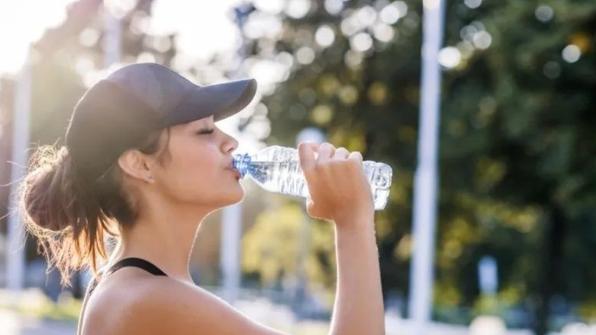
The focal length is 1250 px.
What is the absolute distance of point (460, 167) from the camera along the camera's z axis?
23.3 m

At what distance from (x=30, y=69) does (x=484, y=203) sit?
15931 mm

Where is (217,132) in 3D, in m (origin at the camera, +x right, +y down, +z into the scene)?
(-0.15, -0.06, 2.34)

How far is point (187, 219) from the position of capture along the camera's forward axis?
235cm

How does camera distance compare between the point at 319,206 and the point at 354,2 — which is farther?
the point at 354,2

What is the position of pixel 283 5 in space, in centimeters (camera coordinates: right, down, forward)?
(-29, -331, 2564)

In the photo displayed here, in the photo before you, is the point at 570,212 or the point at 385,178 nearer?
the point at 385,178

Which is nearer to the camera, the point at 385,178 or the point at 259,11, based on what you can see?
the point at 385,178

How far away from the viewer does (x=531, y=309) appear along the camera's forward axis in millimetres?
37094

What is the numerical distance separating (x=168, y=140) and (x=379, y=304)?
1.65 ft

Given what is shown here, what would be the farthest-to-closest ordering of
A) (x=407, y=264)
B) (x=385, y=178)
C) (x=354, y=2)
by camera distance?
(x=407, y=264) > (x=354, y=2) > (x=385, y=178)

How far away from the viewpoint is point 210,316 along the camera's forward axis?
2141 mm

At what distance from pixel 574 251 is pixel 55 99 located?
16.7 metres

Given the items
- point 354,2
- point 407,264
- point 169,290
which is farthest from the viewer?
point 407,264

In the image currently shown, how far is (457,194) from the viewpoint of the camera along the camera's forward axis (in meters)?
24.4

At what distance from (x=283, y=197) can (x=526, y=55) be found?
13.9 meters

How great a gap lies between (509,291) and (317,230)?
35.4 ft

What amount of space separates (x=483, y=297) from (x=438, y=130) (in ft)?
71.8

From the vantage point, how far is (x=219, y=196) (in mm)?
2301

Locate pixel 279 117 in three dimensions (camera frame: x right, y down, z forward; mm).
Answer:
(-360, -970, 24500)

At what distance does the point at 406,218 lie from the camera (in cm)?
2745

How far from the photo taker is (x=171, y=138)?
2311mm

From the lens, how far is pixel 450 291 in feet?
136
